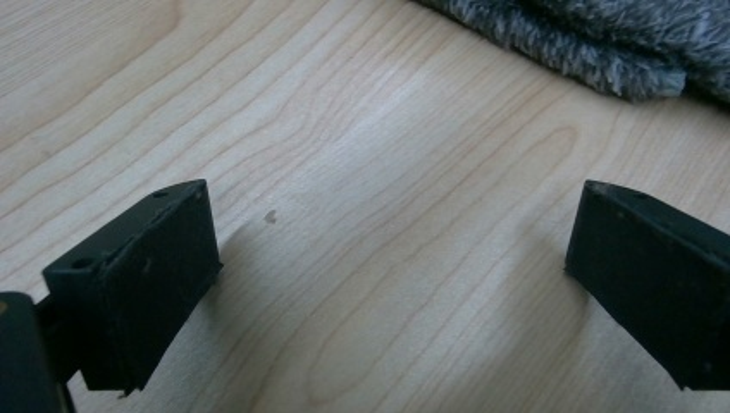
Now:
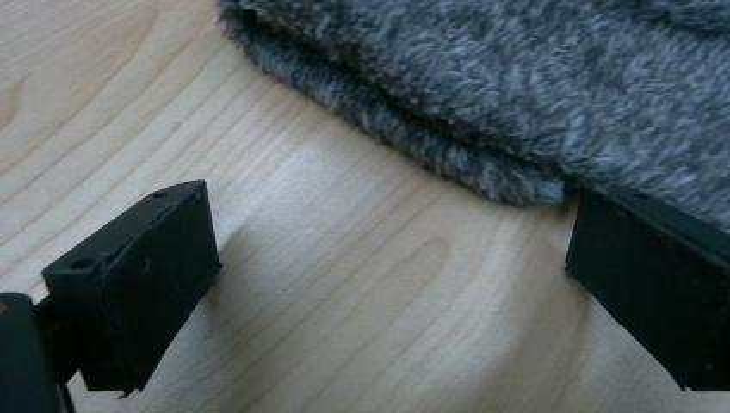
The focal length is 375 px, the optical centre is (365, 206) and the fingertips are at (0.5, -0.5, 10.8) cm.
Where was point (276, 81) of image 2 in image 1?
[407, 1]
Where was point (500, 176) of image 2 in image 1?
[627, 68]
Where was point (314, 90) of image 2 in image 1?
[450, 2]
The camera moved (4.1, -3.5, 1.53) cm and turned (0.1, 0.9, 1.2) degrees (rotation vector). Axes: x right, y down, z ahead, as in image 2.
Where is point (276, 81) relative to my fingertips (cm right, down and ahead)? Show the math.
Match in image 1: (407, 1)
Lens distortion: small
Corrected for the turn = (407, 1) rotated by (-0.1, -0.9, -1.2) degrees = (397, 1)
Shift in x = 397 - 276 = 121 px
Pixels from centre = 397 - 365 = 32 px
Depth = (focal length * move right - pixels from centre * move ahead) / shift = (375 * 4.1 - 32 * 1.53) / 121 = (1537.5 - 48.96) / 121 = 1488.54 / 121 = 12.3 cm
Right of the camera = (x - centre x) * depth / focal length = (276 - 365) * 12.3 / 375 = -2.9 cm
Down from the camera = (y - centre y) * depth / focal length = (81 - 206) * 12.3 / 375 = -4.1 cm
Offset = (right, down, depth) - fingertips = (-2.9, -4.1, 12.3) - (0.5, -0.5, 10.8) = (-3.4, -3.6, 1.5) cm
If I closed now, would that point be between the fingertips? no
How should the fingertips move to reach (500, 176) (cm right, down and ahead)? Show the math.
Match in image 1: (627, 68)
Lens distortion: small
Corrected for the turn = (627, 68) rotated by (-0.1, -0.9, -1.2) degrees = (615, 65)
Shift in x = 615 - 500 = 115 px
Pixels from centre = 615 - 365 = 250 px
Depth = (focal length * move right - pixels from centre * move ahead) / shift = (375 * 4.1 - 250 * 1.53) / 115 = (1537.5 - 382.5) / 115 = 1155 / 115 = 10.0 cm
Right of the camera = (x - centre x) * depth / focal length = (500 - 365) * 10.0 / 375 = 3.6 cm
Down from the camera = (y - centre y) * depth / focal length = (176 - 206) * 10.0 / 375 = -0.8 cm
Offset = (right, down, depth) - fingertips = (3.6, -0.8, 10.0) - (0.5, -0.5, 10.8) = (3.1, -0.3, -0.8) cm
If I closed now, would that point be between the fingertips? maybe
